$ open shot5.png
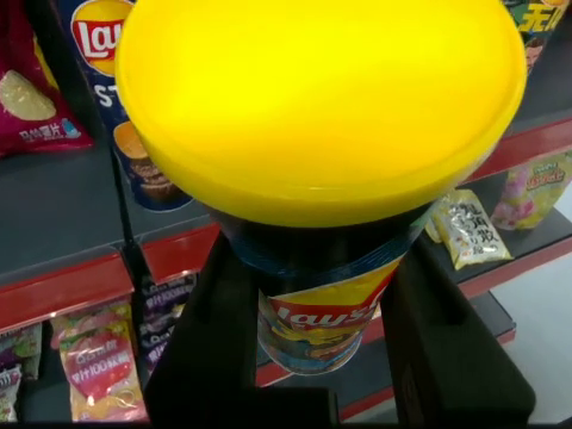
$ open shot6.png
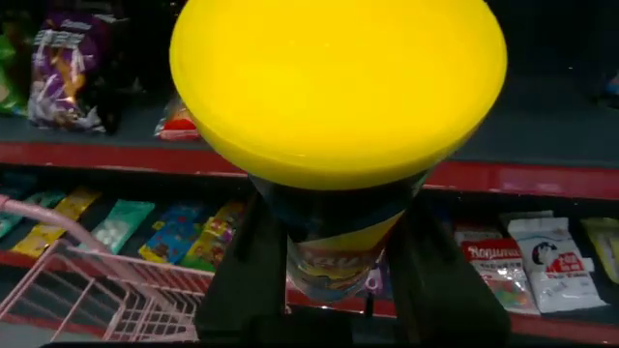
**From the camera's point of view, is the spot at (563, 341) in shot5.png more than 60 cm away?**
Yes

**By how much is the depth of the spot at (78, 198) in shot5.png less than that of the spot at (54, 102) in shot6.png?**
22.7 cm

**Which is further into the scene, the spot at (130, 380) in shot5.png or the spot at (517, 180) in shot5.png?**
The spot at (517, 180) in shot5.png

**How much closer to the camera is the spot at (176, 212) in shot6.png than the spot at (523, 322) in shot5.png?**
28.1 cm

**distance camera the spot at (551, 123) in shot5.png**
44.0 cm

